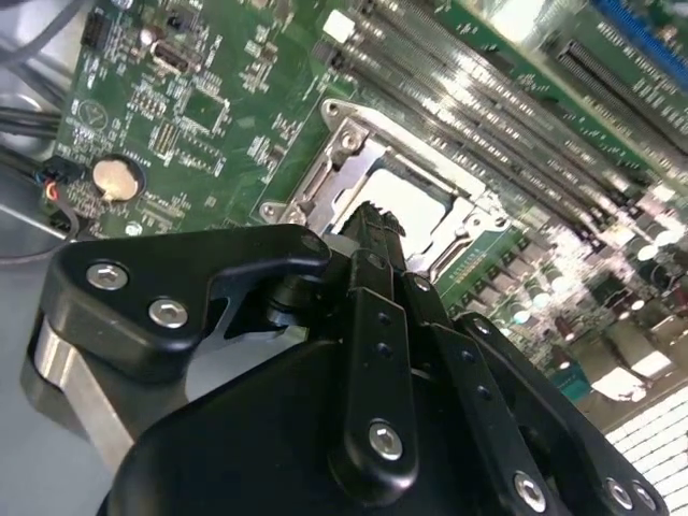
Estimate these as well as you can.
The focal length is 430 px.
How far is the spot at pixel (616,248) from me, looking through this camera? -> 20.7 centimetres.
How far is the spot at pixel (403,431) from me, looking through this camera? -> 6.6 centimetres.
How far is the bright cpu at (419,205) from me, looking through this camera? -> 19.0 centimetres.
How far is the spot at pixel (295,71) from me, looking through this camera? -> 16.9 centimetres.
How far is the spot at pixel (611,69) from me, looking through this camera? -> 16.5 centimetres.
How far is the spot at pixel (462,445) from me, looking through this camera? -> 7.3 centimetres.
